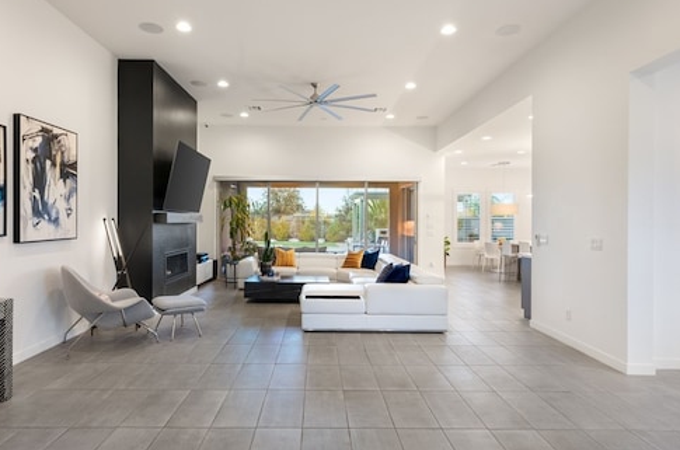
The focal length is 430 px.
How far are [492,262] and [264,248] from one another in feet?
23.7

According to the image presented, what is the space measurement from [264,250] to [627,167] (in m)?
5.72

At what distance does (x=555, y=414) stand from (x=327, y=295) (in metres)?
2.75

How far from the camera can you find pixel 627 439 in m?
2.88

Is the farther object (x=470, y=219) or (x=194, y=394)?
(x=470, y=219)

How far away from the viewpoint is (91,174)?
16.7 ft

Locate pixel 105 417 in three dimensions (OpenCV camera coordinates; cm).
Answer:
(-164, 134, 294)

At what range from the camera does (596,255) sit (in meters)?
4.36

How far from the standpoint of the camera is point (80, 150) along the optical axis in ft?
15.9

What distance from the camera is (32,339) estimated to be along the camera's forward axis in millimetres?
4110

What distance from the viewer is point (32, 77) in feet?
13.1

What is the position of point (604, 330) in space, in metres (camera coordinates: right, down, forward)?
(2.52, 1.00, 4.28)

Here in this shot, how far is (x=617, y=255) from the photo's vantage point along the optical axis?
407 centimetres

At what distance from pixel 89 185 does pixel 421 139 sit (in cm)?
720

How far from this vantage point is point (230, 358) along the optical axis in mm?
4229

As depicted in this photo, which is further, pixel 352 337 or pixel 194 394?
pixel 352 337

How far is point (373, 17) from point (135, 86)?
3.41 metres

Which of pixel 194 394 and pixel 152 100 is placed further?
pixel 152 100

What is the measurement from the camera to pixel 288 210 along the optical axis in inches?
394

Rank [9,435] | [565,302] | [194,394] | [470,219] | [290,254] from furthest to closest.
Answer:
[470,219] → [290,254] → [565,302] → [194,394] → [9,435]

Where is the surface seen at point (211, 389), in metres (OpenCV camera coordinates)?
(-1.06, 1.33, 3.47)

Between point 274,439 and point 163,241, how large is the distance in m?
4.24

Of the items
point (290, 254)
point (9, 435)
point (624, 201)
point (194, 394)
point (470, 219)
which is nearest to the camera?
point (9, 435)
